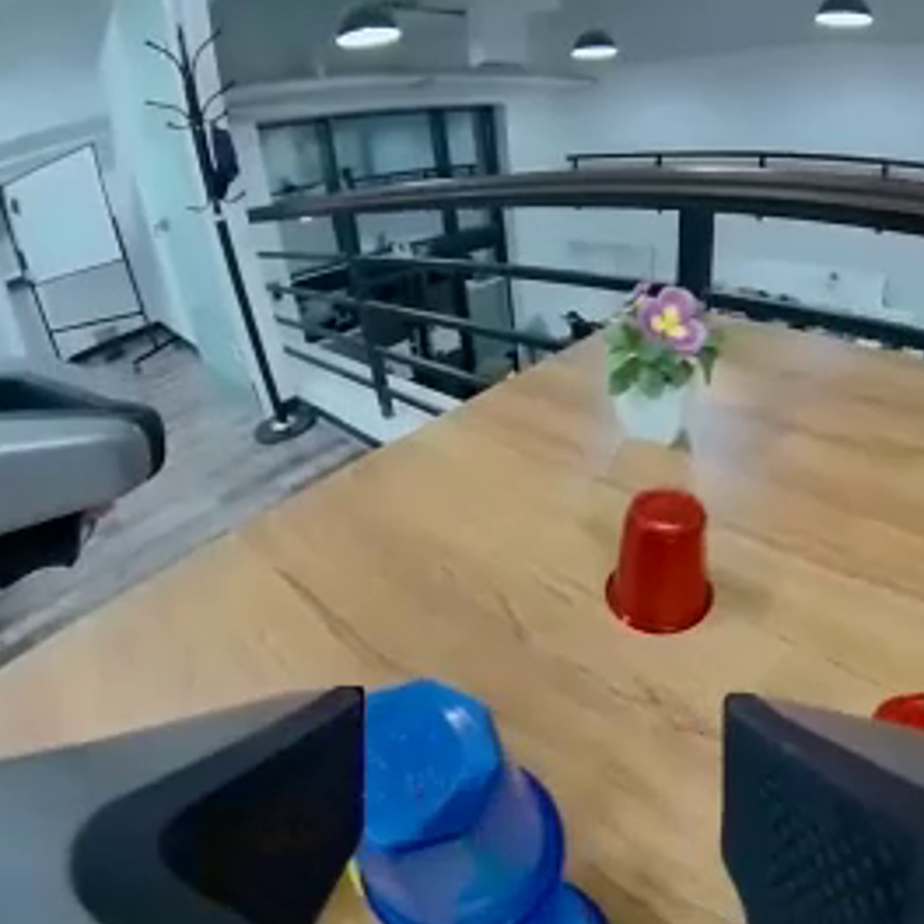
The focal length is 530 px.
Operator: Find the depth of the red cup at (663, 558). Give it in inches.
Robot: 12.1 in
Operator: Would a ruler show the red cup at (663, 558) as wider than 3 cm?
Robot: yes
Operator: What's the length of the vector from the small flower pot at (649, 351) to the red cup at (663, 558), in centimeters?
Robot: 20.1 cm
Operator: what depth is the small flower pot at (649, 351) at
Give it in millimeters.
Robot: 440 mm
